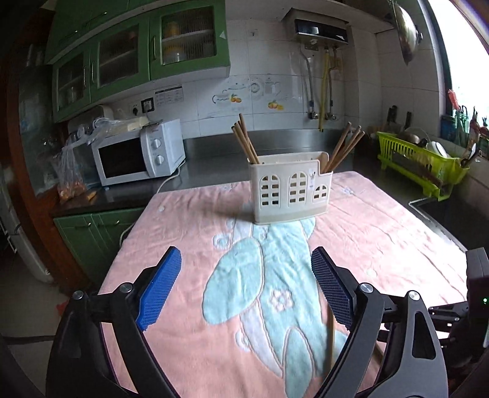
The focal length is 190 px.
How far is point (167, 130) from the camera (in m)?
0.76
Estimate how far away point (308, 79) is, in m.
0.98
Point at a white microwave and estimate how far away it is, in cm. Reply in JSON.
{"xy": [152, 151], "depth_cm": 74.6}
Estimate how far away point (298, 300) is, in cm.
25.1
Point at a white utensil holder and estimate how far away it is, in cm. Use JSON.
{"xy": [289, 187], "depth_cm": 39.8}
